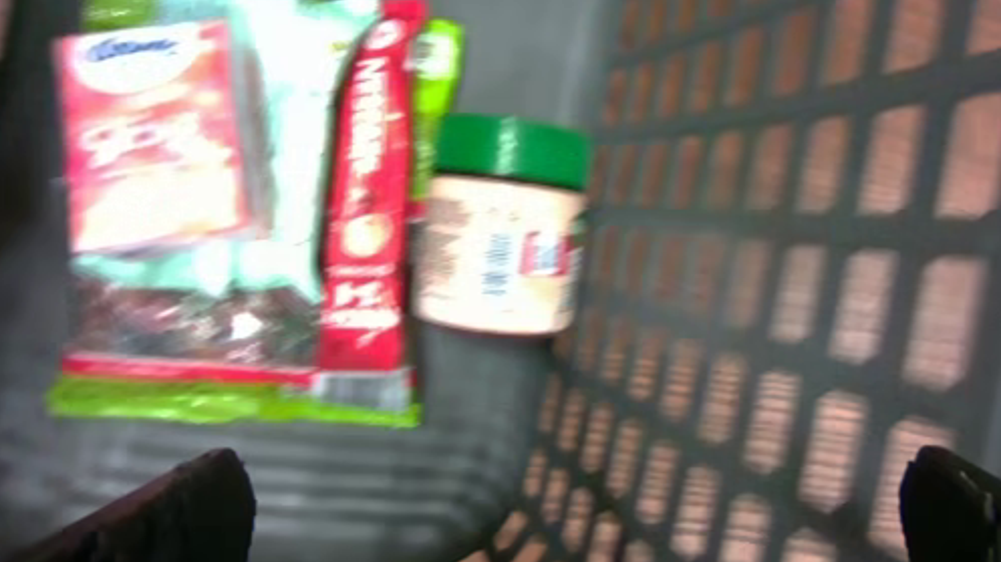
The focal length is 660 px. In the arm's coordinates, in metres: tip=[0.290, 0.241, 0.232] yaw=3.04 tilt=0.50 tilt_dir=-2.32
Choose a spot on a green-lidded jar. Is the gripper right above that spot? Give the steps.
Green-lidded jar: at (500, 258)
Where the gripper would land: (444, 312)
Error right in the picture ≈ 0.020 m
Error up in the picture ≈ 0.021 m
Picture right, in the arm's axes = (cos(yaw), sin(yaw)) = (cos(3.04), sin(3.04)) = (-0.995, 0.101)
Picture up, in the arm's axes = (-sin(yaw), cos(yaw)) = (-0.101, -0.995)
Move = error right × picture right + error up × picture up = 0.020 × (-0.995, 0.101) + 0.021 × (-0.101, -0.995) = (-0.022, -0.019) m
Target = tip + move = (0.290, 0.241) + (-0.022, -0.019) = (0.268, 0.222) m
Length of the move = √((-0.022)² + (-0.019)²) = 0.029 m
Lined up (within 0.02 m)? 0.029 ≥ 0.02, so no
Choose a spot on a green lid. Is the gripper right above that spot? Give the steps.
Green lid: at (508, 148)
Where the gripper would land: (444, 312)
Error right in the picture ≈ 0.024 m
Error up in the picture ≈ 0.063 m
Picture right, in the arm's axes = (cos(yaw), sin(yaw)) = (cos(3.04), sin(3.04)) = (-0.995, 0.101)
Picture up, in the arm's axes = (-sin(yaw), cos(yaw)) = (-0.101, -0.995)
Move = error right × picture right + error up × picture up = 0.024 × (-0.995, 0.101) + 0.063 × (-0.101, -0.995) = (-0.030, -0.060) m
Target = tip + move = (0.290, 0.241) + (-0.030, -0.060) = (0.260, 0.181) m
Length of the move = √((-0.030)² + (-0.060)²) = 0.067 m
Lined up (within 0.02 m)? 0.067 ≥ 0.02, so no
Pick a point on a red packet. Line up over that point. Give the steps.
Red packet: at (361, 341)
Where the gripper would land: (444, 312)
Error right in the picture ≈ -0.030 m
Error up in the picture ≈ -0.012 m
Picture right, in the arm's axes = (cos(yaw), sin(yaw)) = (cos(3.04), sin(3.04)) = (-0.995, 0.101)
Picture up, in the arm's axes = (-sin(yaw), cos(yaw)) = (-0.101, -0.995)
Move = error right × picture right + error up × picture up = -0.030 × (-0.995, 0.101) + (-0.012) × (-0.101, -0.995) = (0.031, 0.009) m
Target = tip + move = (0.290, 0.241) + (0.031, 0.009) = (0.321, 0.250) m
Length of the move = √(0.031² + 0.009²) = 0.032 m
Lined up before the move (within 0.02 m)? 0.032 ≥ 0.02, so no
